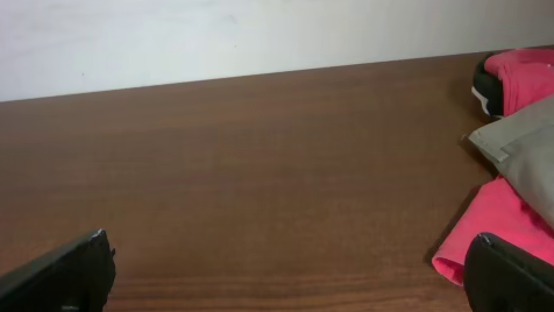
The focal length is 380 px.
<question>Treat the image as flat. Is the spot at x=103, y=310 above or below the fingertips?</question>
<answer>below</answer>
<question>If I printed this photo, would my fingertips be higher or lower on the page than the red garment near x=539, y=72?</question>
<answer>lower</answer>
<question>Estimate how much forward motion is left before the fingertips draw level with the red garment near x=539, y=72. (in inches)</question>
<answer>13.0</answer>
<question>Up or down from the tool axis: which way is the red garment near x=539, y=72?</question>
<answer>down</answer>
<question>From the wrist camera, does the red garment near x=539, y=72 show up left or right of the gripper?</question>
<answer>right</answer>
